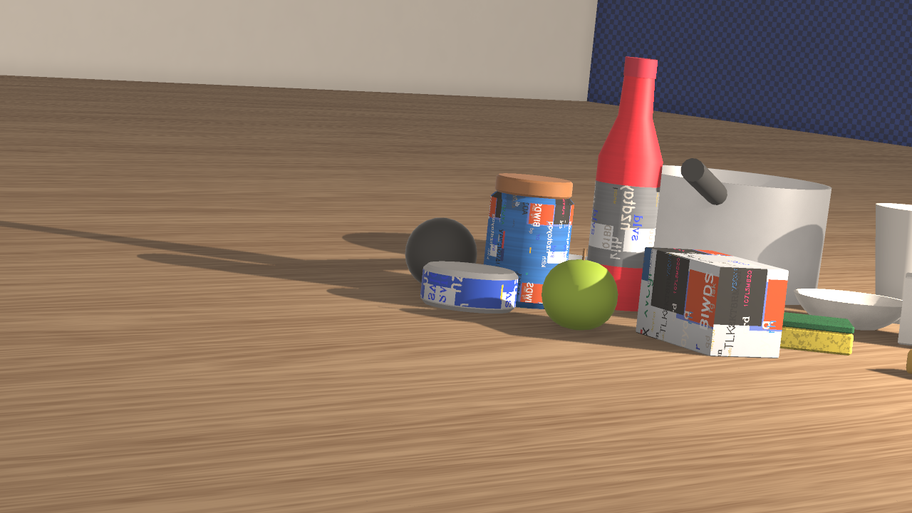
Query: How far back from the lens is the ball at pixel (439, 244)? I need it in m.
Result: From the viewpoint of this photo, the ball at pixel (439, 244) is 2.60 m away.
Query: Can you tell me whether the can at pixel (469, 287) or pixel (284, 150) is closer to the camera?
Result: Looking at the can at pixel (469, 287) and pixel (284, 150), the camera sits closer to the can at pixel (469, 287).
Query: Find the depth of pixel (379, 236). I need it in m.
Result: In camera coordinates, pixel (379, 236) has a depth of 3.07 m.
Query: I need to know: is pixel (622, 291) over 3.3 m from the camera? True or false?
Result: false
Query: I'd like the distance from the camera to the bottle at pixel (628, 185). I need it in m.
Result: In this image, the depth of the bottle at pixel (628, 185) is roughly 2.61 m.
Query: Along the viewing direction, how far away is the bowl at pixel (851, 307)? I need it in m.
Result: The distance from the camera to the bowl at pixel (851, 307) comes out to 2.63 m.
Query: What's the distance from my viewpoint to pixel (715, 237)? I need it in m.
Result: Measured from the camera, pixel (715, 237) is 2.78 m away.
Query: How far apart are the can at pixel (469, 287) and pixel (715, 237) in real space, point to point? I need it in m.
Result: The vector from the can at pixel (469, 287) to pixel (715, 237) has a length of 0.38 m.
